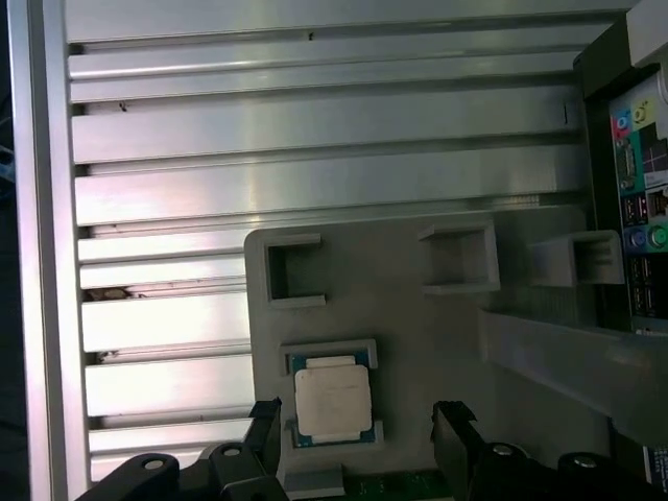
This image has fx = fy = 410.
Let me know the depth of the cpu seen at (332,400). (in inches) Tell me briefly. Depth: 9.3 in.
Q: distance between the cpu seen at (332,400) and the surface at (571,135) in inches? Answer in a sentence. I get 9.0 in.
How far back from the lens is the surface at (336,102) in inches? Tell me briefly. Around 10.5 in.
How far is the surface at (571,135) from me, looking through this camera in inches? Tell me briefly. About 10.6 in.
